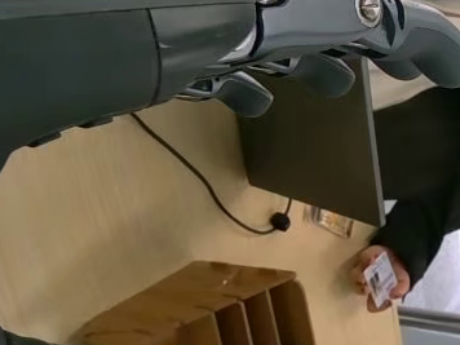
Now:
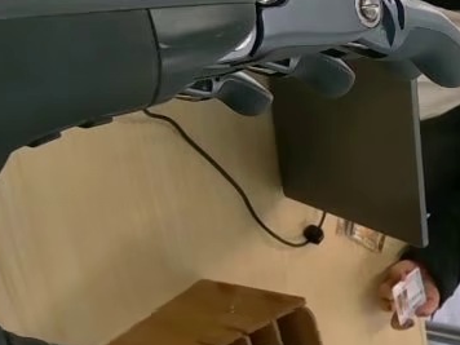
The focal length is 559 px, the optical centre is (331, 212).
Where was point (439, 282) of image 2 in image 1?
[409, 265]
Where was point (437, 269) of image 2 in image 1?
[406, 253]
